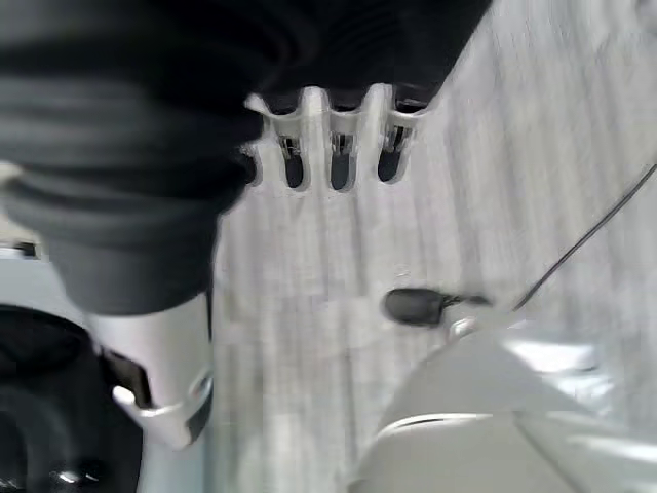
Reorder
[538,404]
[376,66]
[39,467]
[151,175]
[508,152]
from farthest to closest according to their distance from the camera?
[508,152] → [39,467] → [538,404] → [376,66] → [151,175]

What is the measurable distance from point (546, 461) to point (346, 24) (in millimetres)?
133

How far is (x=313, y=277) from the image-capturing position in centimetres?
63.6

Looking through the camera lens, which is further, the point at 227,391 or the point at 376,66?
the point at 227,391

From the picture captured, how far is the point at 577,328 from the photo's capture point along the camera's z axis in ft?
1.690

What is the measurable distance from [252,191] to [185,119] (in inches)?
25.56

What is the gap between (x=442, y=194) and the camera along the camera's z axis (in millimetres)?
584

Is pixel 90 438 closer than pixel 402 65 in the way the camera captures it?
No

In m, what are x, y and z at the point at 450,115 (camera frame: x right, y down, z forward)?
(0.249, -0.265, 0.588)

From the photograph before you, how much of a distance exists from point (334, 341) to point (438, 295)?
20.9 cm

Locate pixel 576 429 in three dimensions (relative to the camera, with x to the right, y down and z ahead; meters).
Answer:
(0.093, 0.059, 0.114)

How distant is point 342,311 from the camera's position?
617 mm

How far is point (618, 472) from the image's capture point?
0.462 ft

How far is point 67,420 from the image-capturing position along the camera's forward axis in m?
0.377

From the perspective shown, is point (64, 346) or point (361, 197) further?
point (361, 197)

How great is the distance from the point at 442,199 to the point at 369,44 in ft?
1.846

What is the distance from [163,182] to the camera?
51 mm

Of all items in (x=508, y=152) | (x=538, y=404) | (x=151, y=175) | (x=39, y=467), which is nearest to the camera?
(x=151, y=175)

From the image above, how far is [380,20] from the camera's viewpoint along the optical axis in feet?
0.209

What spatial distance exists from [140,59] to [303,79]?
0.151 ft

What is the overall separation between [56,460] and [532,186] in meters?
0.781

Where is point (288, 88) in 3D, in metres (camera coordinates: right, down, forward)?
(-0.006, -0.043, 0.080)

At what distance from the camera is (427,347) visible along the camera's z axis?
0.572 meters
